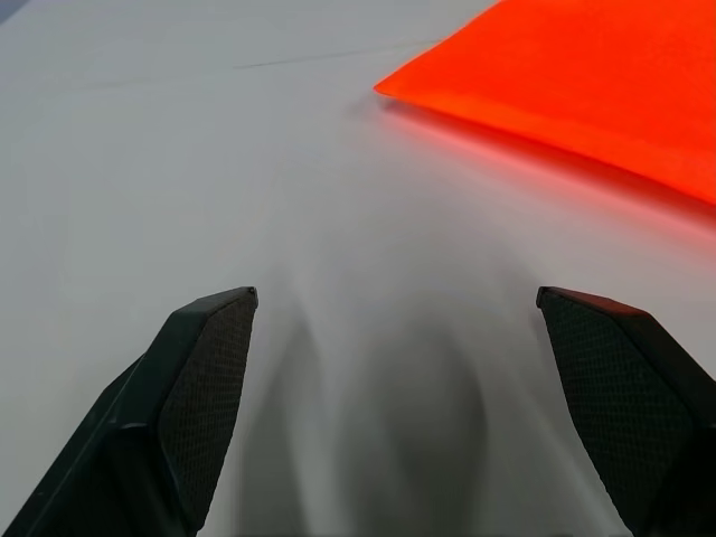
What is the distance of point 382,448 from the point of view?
107 mm

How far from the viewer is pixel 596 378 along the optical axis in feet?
0.26

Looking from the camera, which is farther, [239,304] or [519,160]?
[519,160]

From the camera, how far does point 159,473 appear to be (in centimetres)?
5.9

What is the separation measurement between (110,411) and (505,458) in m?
0.08

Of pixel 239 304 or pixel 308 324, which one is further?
pixel 308 324

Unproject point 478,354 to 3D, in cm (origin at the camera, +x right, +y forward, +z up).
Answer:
(3.3, 12.0, -2.3)

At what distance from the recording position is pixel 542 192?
0.16m

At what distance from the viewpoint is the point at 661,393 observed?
0.204ft

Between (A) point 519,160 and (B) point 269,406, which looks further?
(A) point 519,160

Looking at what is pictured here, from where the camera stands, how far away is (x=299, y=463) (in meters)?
0.11

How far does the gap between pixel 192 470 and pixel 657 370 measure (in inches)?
2.76

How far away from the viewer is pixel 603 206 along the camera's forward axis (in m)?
0.15

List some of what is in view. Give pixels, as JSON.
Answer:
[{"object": "pouch", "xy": [582, 77]}]

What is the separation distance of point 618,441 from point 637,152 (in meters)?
0.12

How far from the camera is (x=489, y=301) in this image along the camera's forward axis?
0.13 meters

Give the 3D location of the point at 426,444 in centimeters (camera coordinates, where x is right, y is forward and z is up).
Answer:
(1.7, 10.7, -4.2)
